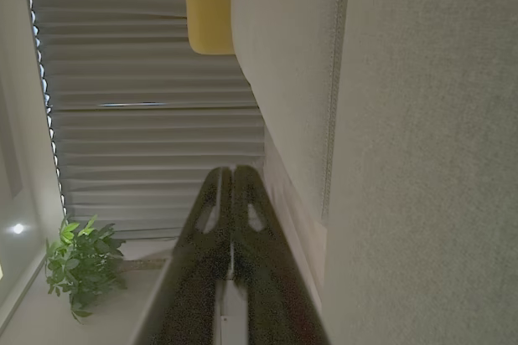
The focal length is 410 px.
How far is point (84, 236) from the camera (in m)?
3.37
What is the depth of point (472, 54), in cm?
18.8
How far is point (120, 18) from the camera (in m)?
3.50
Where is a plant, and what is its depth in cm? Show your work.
Position in the image: (84, 256)
Edge pixels: (82, 228), (87, 315)
Span in the image = √((87 − 82)² + (315 − 228)²) = 87 px
True span ≈ 69.8 cm
Distance = focal length × true span ÷ span in the image = 410 × 69.8 ÷ 87 = 328.9 cm
